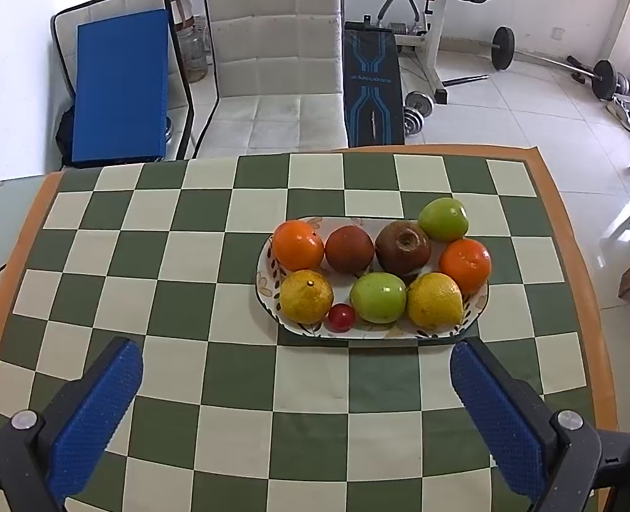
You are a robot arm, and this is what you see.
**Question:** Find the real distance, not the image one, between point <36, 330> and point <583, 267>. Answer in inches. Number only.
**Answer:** 30.6

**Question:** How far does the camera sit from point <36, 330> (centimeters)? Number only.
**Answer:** 40.4

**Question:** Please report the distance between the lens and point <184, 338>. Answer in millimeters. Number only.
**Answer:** 413

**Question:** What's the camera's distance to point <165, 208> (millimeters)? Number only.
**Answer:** 509

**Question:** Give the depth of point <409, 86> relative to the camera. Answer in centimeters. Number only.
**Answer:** 184.7

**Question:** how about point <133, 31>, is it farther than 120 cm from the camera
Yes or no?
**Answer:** no

